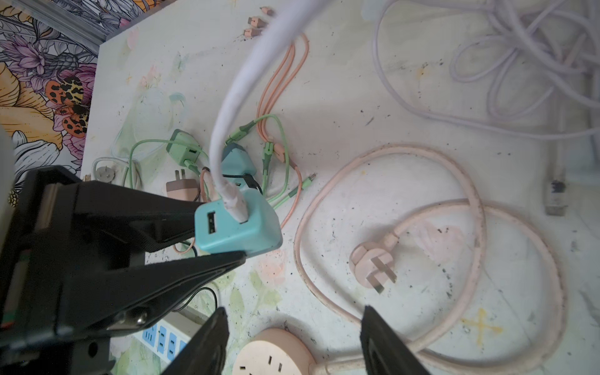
The pink round socket: left or right of the hand? Return JSON.
=> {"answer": "left"}
i need the depth for the pink round socket
Give it in inches. Return JSON.
=> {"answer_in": 9}
is it lined up with the charger within 0.94 inches or not
Return JSON.
=> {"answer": false}
